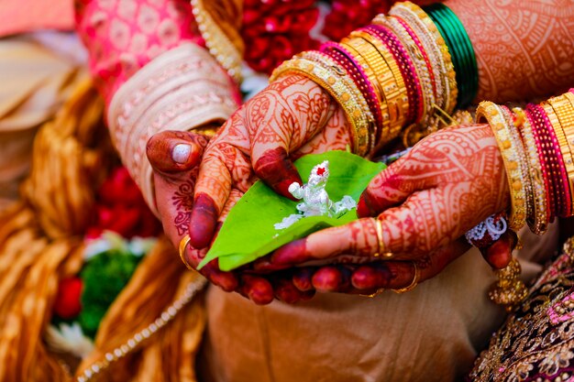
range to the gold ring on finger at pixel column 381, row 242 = 18.9 inches
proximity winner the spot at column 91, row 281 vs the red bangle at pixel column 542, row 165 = the red bangle at pixel column 542, row 165
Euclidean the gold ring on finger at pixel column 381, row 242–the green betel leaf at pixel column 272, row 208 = 2.7 inches
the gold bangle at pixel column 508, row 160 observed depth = 19.8 inches
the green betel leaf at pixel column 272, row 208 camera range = 20.5 inches
